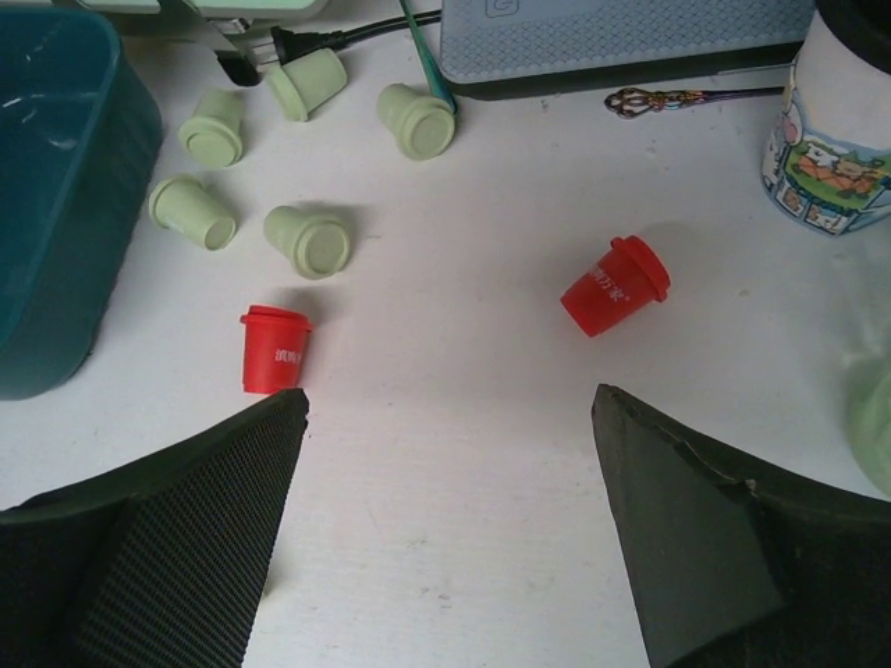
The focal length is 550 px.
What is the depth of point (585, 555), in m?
0.234
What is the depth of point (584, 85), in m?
0.278
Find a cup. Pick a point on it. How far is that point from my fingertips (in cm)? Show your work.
Where the fingertips would meet: at (428, 403), depth: about 14.9 cm
Cup: at (629, 279), depth: about 24.0 cm
Forward = object depth - fingertip depth = 24.0 - 14.9 = 9.1 cm
Right of the fingertips: about 8.5 cm
Down from the fingertips: about -4.4 cm
Distance = sqrt(forward^2 + right^2 + down^2) = sqrt(9.1^2 + 8.5^2 + (-4.4)^2) = 13.2 cm
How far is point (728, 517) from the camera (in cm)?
7.7
